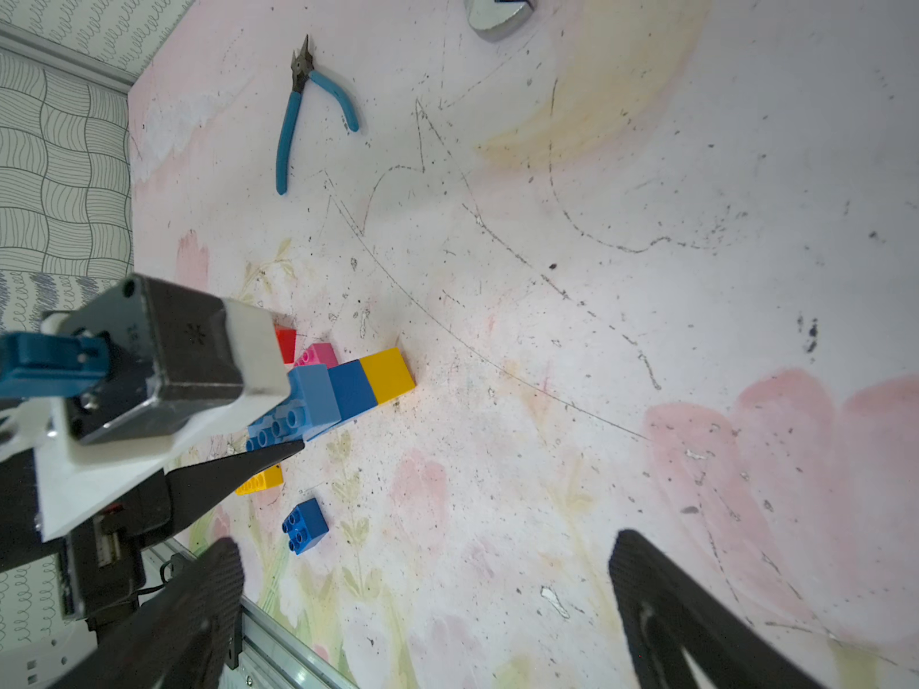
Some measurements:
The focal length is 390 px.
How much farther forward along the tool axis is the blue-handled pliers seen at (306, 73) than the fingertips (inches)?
approx. 13 in

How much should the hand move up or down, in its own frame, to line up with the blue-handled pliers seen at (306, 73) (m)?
up: 0.13 m

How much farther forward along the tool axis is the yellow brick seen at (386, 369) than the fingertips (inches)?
approx. 7 in

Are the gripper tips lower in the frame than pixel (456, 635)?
no

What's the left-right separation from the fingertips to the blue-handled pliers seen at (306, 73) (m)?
left: 0.11 m

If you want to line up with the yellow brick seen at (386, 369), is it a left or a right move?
left

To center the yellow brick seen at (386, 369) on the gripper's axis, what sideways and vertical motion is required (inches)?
left: 1 in / down: 2 in

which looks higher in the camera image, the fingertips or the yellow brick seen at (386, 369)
the yellow brick seen at (386, 369)

